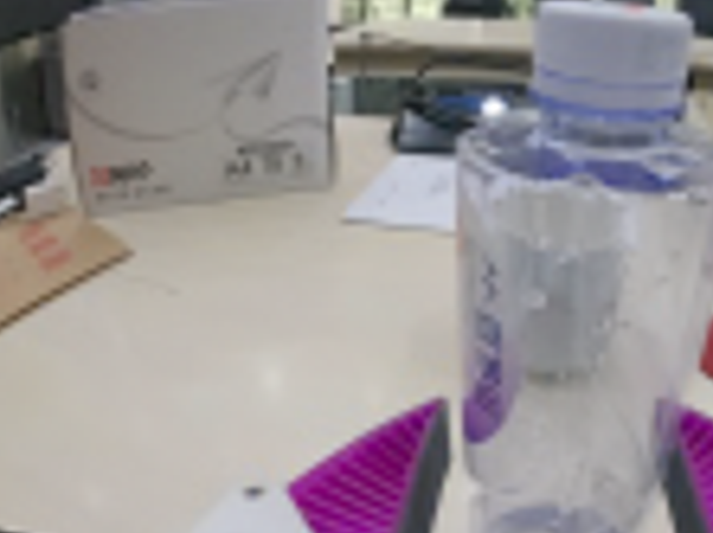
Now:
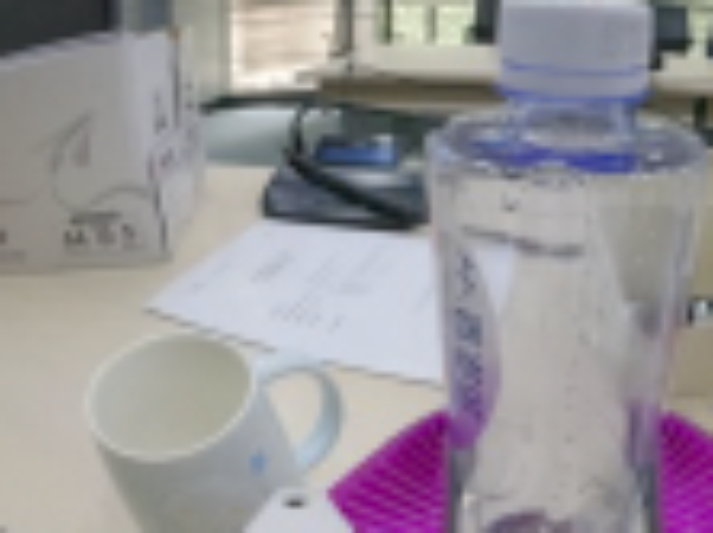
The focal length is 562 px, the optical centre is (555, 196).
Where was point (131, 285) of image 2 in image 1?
[310, 204]
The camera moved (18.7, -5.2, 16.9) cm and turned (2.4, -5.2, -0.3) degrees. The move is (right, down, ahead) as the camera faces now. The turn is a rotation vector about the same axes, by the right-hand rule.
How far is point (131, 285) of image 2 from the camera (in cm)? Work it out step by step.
Same point in image 1: (310, 204)
Lens distortion: too large to triangulate
Depth by eye: about 40.4 cm
